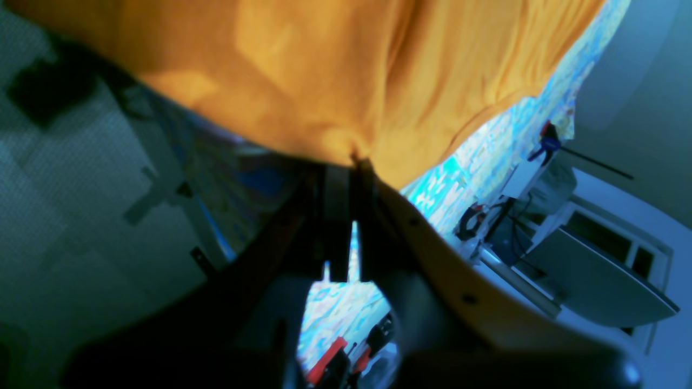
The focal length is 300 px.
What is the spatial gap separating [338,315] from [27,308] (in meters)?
1.06

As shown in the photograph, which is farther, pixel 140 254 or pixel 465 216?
pixel 140 254

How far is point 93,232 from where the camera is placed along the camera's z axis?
840 millimetres

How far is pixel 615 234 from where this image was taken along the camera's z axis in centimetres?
257.6

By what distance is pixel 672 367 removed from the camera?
1.87m

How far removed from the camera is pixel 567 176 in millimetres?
2212

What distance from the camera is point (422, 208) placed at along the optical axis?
0.28 metres

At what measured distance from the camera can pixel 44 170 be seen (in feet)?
2.24

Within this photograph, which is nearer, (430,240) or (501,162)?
(430,240)

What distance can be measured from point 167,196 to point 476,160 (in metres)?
0.95

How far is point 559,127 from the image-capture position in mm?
654

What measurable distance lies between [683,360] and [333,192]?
3045mm

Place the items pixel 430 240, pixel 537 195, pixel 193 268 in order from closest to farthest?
1. pixel 430 240
2. pixel 193 268
3. pixel 537 195

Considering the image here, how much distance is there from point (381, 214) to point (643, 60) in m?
0.80

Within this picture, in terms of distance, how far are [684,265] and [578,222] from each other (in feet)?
2.44

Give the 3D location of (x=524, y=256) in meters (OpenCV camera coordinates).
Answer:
(0.706, 0.241, 1.166)

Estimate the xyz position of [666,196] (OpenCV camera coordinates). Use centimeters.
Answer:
(68.5, 0.2, 62.0)

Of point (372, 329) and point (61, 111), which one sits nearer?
point (372, 329)

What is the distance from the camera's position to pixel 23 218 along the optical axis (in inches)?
27.71

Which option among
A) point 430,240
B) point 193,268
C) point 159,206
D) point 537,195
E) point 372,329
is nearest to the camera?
point 430,240

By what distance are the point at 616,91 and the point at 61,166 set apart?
1256 mm

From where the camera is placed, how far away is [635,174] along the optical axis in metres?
0.64

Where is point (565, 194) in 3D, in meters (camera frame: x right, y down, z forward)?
(1.682, -0.006, 2.255)
